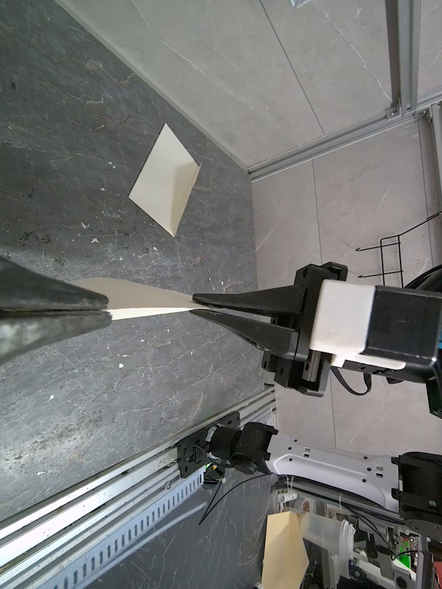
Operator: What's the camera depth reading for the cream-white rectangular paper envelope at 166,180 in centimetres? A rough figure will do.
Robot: About 54 centimetres
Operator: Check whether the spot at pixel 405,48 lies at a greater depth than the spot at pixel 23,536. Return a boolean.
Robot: True
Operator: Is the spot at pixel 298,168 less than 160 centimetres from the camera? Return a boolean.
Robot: True
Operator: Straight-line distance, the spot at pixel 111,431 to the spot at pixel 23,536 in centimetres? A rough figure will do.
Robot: About 13 centimetres
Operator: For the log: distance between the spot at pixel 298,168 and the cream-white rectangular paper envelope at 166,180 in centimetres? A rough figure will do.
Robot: About 47 centimetres
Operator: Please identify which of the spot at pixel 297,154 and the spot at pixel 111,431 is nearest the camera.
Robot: The spot at pixel 111,431
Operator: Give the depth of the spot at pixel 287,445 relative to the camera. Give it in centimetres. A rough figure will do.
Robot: About 43 centimetres
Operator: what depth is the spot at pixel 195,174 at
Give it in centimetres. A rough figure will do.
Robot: About 62 centimetres
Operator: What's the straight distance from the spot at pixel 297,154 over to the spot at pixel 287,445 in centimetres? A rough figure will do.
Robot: About 80 centimetres
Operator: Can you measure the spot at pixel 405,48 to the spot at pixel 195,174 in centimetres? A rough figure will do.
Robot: About 44 centimetres
